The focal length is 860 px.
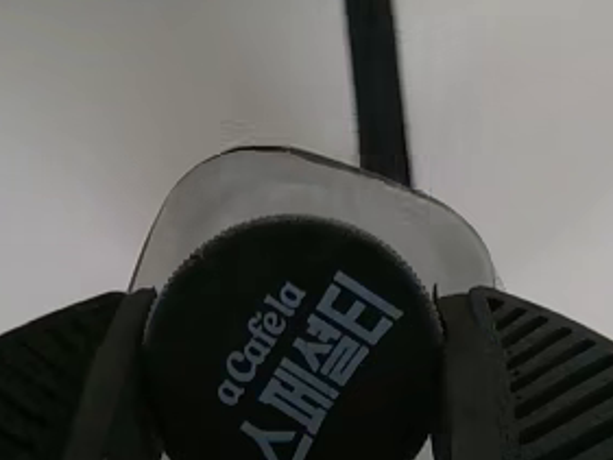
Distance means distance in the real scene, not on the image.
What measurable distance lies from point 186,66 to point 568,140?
144 mm

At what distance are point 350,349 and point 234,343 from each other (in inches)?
0.55

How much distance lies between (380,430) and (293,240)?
0.03 meters

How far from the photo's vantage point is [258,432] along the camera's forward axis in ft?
0.35

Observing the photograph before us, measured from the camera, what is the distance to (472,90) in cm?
31.8

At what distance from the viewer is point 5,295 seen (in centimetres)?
31.4

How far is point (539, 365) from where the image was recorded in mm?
97

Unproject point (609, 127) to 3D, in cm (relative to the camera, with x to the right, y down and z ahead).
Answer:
(11.4, -3.8, 31.5)

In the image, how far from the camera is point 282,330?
0.10 m

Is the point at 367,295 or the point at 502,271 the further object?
the point at 502,271

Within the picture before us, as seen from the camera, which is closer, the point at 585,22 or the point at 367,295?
the point at 367,295

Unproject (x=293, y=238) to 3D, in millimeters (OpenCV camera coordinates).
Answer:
(-1, 1, 103)

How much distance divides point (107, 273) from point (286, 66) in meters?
0.10

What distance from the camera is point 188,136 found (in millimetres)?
319

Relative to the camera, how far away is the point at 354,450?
105 millimetres

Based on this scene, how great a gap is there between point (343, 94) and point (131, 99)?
7.8 cm

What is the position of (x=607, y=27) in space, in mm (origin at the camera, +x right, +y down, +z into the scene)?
(114, -77, 319)

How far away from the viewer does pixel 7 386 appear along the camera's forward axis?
97mm

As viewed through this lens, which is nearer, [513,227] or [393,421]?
[393,421]

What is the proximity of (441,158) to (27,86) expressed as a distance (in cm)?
15.4

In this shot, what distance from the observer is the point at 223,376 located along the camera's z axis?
10.5cm
